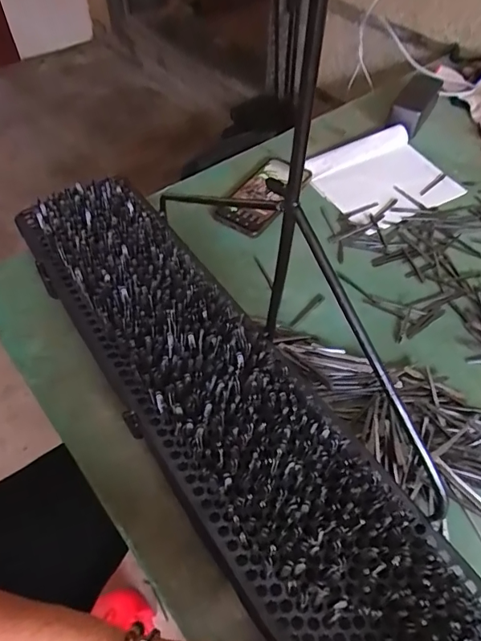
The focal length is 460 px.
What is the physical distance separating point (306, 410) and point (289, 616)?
14.7cm

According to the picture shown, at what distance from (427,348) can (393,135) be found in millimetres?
423

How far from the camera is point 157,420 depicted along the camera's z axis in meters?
0.391

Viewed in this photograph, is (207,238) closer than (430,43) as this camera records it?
Yes

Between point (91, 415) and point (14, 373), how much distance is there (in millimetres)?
826

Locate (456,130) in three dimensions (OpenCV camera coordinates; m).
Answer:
(0.381, -0.335, 0.808)

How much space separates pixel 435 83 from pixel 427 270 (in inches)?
17.09

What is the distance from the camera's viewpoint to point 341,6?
3.719 ft

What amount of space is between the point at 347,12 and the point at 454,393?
1.090 metres

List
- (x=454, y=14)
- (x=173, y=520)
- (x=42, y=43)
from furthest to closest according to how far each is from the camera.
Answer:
(x=42, y=43) → (x=454, y=14) → (x=173, y=520)

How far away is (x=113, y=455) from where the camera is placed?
0.442 m

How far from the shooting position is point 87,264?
0.476 meters

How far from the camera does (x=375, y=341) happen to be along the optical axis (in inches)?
20.35

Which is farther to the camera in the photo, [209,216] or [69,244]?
[209,216]

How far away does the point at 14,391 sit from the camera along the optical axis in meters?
1.161

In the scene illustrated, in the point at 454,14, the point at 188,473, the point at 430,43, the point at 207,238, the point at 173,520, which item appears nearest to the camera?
the point at 188,473

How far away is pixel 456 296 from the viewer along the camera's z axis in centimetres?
57.0

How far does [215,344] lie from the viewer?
0.419m

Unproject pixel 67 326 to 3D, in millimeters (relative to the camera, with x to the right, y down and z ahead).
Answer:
(-197, 7, 519)

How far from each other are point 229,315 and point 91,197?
23.7 centimetres

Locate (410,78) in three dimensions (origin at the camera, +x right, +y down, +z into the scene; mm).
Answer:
(313, -446, 843)

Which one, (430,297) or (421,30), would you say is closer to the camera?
(430,297)

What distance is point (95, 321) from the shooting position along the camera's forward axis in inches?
17.79
